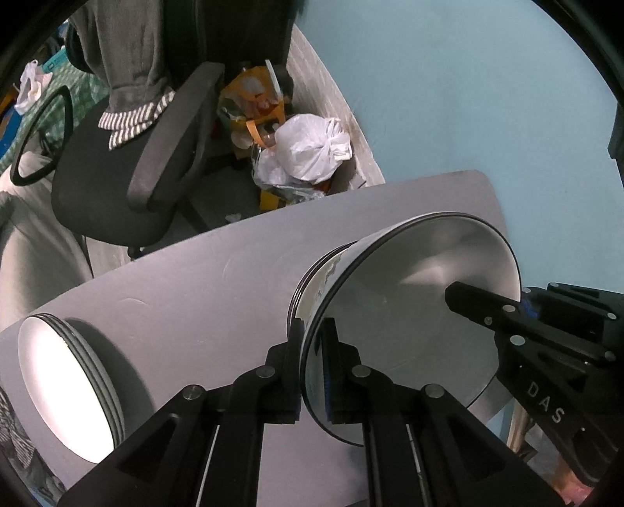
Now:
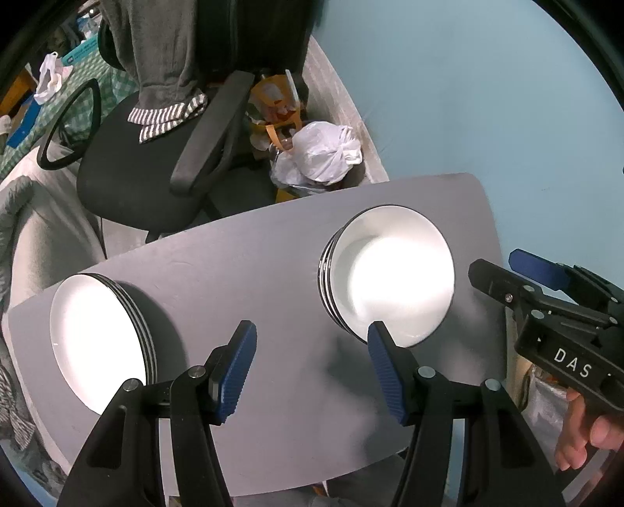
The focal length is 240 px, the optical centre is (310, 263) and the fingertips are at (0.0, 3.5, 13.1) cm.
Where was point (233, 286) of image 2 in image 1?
[190, 326]
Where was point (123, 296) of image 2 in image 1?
[72, 342]
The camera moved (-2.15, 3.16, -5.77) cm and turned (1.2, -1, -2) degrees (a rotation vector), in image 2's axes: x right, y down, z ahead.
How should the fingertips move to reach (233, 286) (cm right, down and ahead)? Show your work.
Match in image 1: (190, 326)
Lens distortion: too large to triangulate
Depth ≈ 24.3 cm
Right of the camera ≈ -8.1 cm
Down from the camera ≈ 2.4 cm
Offset = (right, down, depth) − fingertips = (-8.1, 2.4, 24.3) − (0.0, 3.5, 13.1) = (-8.1, -1.1, 11.2) cm
Between the fingers? no
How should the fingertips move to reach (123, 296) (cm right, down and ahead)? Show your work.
Match in image 1: (72, 342)
Lens distortion: too large to triangulate
Depth ≈ 18.3 cm
Right of the camera ≈ -18.7 cm
Down from the camera ≈ 3.3 cm
Offset = (right, down, depth) − fingertips = (-18.7, 3.3, 18.3) − (0.0, 3.5, 13.1) = (-18.7, -0.2, 5.2) cm
Between the fingers? no
